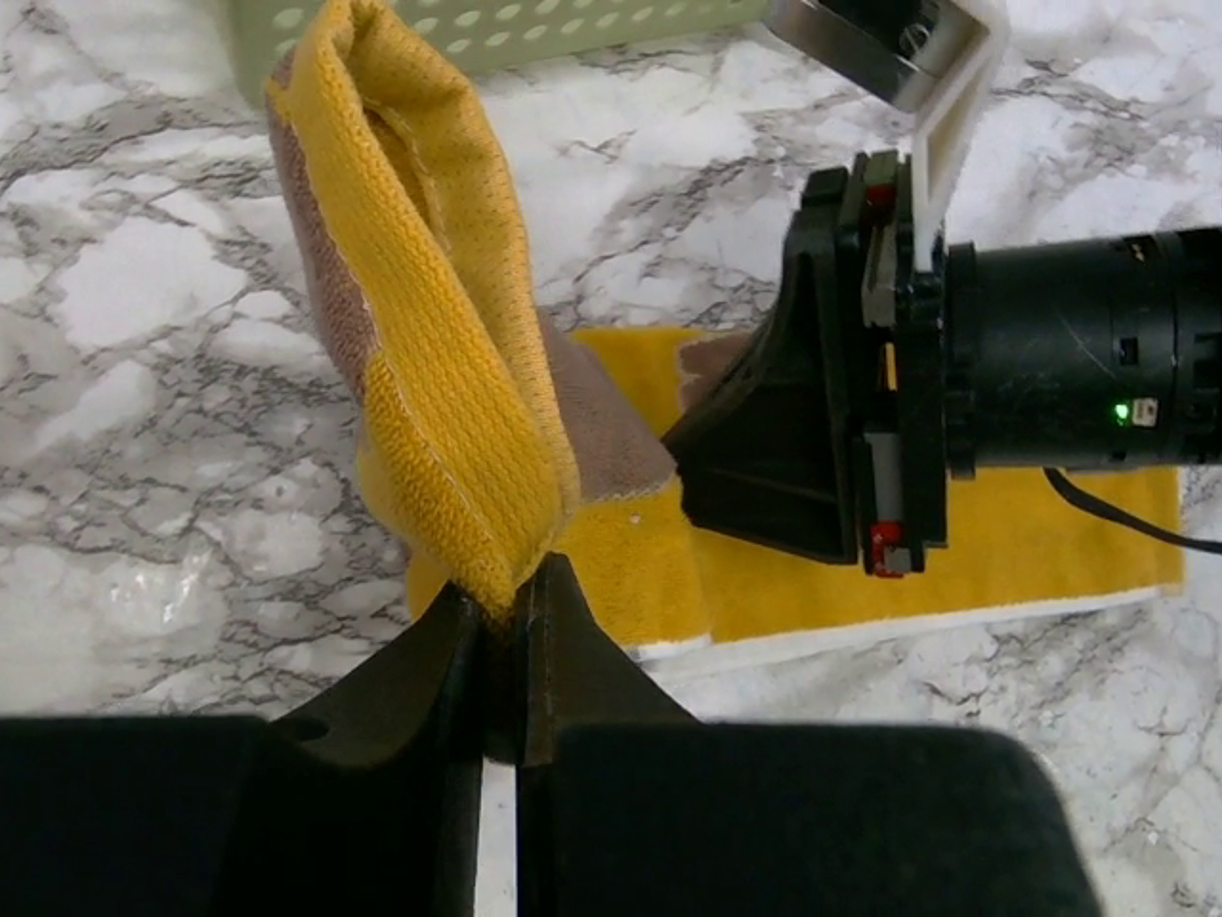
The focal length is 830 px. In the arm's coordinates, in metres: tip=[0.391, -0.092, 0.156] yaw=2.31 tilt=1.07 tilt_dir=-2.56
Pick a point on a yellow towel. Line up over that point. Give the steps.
Yellow towel: pixel (518, 415)
Going straight down, the gripper lands at: (413, 591)
Error right in the picture ≈ -0.007 m, ignoring height (the point only appears right of the landing spot because of the viewpoint)
Error up in the picture ≈ 0.020 m
Picture right, in the arm's axes = (cos(yaw), sin(yaw)) = (cos(2.31), sin(2.31)) = (-0.674, 0.739)
Picture up, in the arm's axes = (-sin(yaw), cos(yaw)) = (-0.739, -0.674)
Move = error right · picture right + error up · picture up = -0.007 · (-0.674, 0.739) + 0.020 · (-0.739, -0.674) = (-0.010, -0.019) m
New position = tip + move = (0.391, -0.092) + (-0.010, -0.019) = (0.381, -0.111) m
Length of the move = √((-0.010)² + (-0.019)²) = 0.021 m
Lined up to begin with (within 0.02 m)? 0.021 ≥ 0.02, so no
